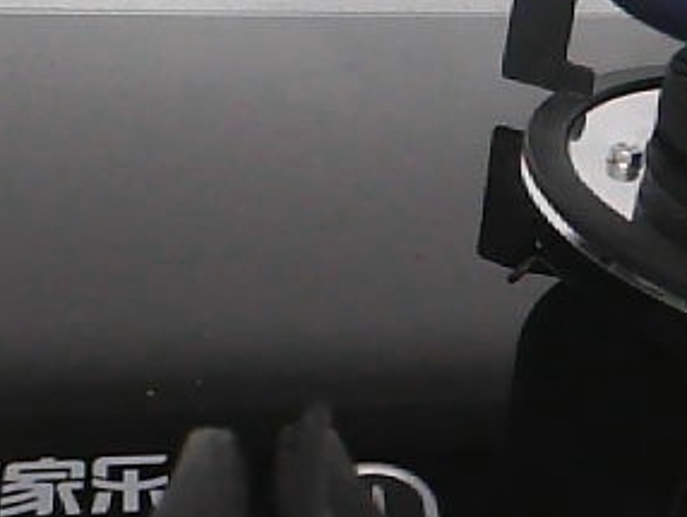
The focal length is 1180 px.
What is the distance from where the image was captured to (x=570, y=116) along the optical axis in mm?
363

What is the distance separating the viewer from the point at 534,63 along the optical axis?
37.9cm

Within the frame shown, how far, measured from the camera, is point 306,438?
0.345 feet

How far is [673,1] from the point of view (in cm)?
26.7

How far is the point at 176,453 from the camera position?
23.3cm

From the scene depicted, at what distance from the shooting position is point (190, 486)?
0.10 metres

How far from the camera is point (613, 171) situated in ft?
1.10
